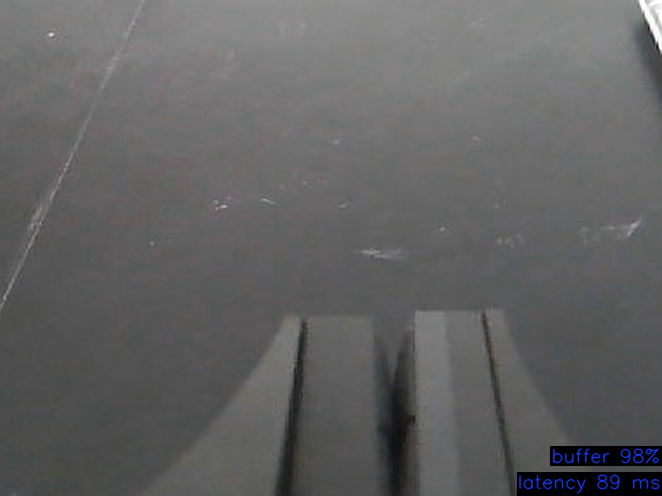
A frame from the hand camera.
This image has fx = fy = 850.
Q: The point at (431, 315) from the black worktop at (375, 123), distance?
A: around 29 cm
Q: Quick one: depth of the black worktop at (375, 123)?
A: around 39 cm
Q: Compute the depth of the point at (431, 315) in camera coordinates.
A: around 11 cm
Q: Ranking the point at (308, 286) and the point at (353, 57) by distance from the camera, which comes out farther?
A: the point at (353, 57)
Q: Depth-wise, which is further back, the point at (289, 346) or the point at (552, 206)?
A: the point at (552, 206)
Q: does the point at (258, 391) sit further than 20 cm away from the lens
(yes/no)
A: no
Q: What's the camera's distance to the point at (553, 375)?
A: around 27 cm
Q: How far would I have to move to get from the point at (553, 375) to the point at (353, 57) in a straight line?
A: around 23 cm
